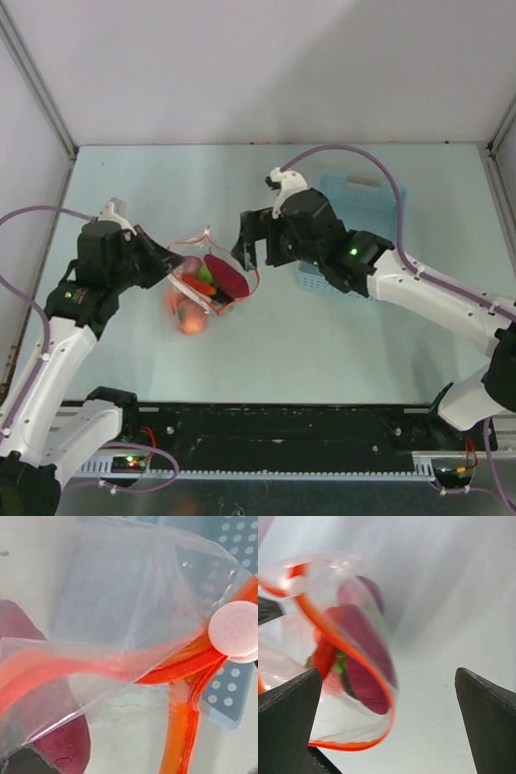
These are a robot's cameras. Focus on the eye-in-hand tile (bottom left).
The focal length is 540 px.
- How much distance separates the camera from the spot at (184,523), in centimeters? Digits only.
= 60.2
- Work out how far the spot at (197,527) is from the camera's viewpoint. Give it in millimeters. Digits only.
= 624
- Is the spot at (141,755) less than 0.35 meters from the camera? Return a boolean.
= False
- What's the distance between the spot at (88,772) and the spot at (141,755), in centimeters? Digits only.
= 8.8
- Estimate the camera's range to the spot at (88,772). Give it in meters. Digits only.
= 0.501
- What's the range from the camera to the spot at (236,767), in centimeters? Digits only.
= 76.1
